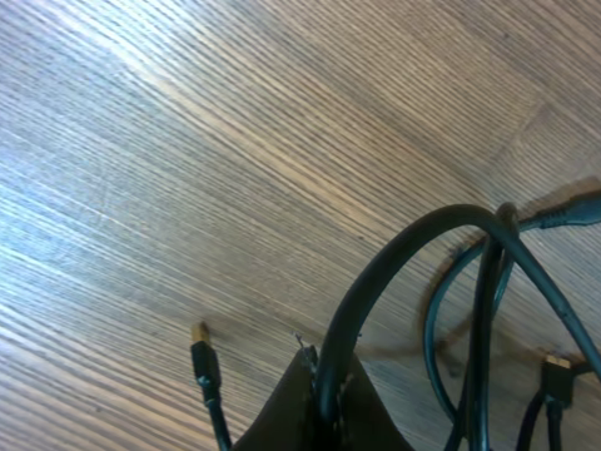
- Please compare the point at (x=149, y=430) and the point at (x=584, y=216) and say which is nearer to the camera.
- The point at (x=584, y=216)
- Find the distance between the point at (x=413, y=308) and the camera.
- About 0.208 m
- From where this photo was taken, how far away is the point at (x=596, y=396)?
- About 0.229 m
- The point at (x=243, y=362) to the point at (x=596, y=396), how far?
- About 0.210 m
